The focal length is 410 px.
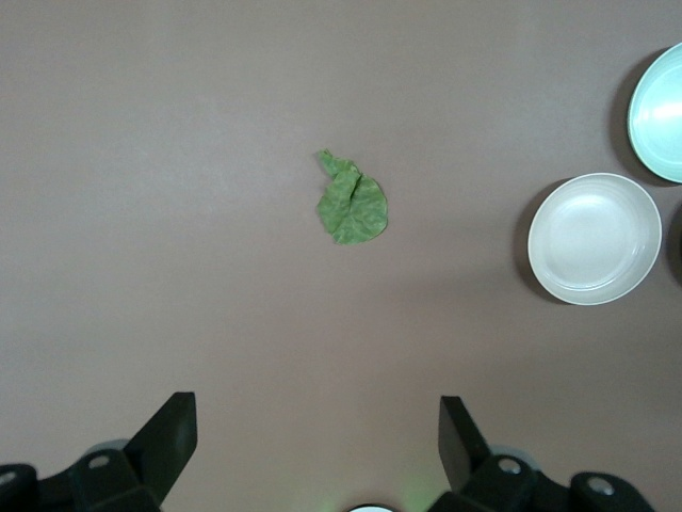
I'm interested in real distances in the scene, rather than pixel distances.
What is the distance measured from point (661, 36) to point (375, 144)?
429 millimetres

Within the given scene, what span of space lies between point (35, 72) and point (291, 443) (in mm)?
695

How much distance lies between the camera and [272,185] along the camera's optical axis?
625mm

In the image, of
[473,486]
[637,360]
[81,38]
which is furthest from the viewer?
[637,360]

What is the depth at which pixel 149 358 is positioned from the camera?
676 millimetres

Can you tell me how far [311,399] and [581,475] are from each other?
0.623 m

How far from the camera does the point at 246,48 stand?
59.1 centimetres

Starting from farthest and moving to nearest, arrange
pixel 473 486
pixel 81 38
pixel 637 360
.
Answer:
1. pixel 637 360
2. pixel 81 38
3. pixel 473 486

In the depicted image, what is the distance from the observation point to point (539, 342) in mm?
664

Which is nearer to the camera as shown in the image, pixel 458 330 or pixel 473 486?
pixel 473 486

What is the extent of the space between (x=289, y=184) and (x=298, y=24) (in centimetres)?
22.6

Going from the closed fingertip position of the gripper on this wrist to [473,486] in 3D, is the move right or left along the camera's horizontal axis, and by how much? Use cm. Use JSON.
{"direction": "right", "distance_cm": 4.1}

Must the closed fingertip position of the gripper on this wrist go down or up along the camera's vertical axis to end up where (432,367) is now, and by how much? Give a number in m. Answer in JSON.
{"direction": "down", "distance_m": 0.112}

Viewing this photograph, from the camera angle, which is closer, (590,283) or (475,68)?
(475,68)

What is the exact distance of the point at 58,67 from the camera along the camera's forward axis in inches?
23.55

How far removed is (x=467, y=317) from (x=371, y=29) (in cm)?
45.4

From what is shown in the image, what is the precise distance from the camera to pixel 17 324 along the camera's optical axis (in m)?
0.668

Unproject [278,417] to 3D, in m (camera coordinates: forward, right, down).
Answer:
(0.692, -0.110, 0.264)

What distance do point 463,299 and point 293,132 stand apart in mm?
365

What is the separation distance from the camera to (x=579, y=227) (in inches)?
24.55

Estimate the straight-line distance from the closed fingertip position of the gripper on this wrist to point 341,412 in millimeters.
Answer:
558

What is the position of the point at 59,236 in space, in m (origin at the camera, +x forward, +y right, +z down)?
(0.642, -0.447, -0.038)

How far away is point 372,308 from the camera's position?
0.658 m

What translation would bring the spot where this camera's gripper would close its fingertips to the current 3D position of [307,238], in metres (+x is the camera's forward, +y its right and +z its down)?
(0.475, -0.047, -0.096)

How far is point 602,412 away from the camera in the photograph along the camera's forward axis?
2.244 feet

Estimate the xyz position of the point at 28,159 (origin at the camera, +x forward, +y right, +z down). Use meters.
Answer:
(0.621, -0.480, -0.153)

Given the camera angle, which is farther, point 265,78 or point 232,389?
point 232,389
